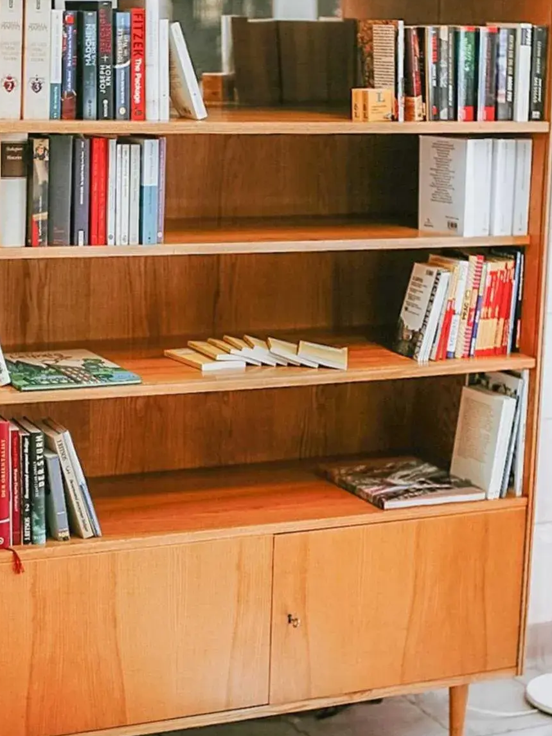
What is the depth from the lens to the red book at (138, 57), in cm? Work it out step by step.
Opposite edges: (137, 7), (137, 121)
True size across the line of sight ≈ 20.4 cm
Apparent size = 121 - 7 = 114 px
Focal length ≈ 1510 px
Depth = focal length * true size / apparent size = 1510 * 20.4 / 114 = 270.2 cm
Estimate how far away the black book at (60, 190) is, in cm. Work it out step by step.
Opposite edges: (61, 134), (58, 246)
True size across the line of sight ≈ 20.1 cm
Apparent size = sqrt((61 - 58)^2 + (246 - 134)^2) = 112 px
Depth = focal length * true size / apparent size = 1510 * 20.1 / 112 = 271.0 cm
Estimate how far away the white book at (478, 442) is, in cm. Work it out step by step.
Opposite edges: (502, 394), (486, 498)
True size across the line of sight ≈ 22.0 cm
Apparent size = sqrt((502 - 486)^2 + (498 - 394)^2) = 105 px
Depth = focal length * true size / apparent size = 1510 * 22.0 / 105 = 316.4 cm
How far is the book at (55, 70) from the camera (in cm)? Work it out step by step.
Opposite edges: (56, 8), (55, 119)
True size across the line of sight ≈ 19.4 cm
Apparent size = sqrt((56 - 55)^2 + (119 - 8)^2) = 111 px
Depth = focal length * true size / apparent size = 1510 * 19.4 / 111 = 263.9 cm
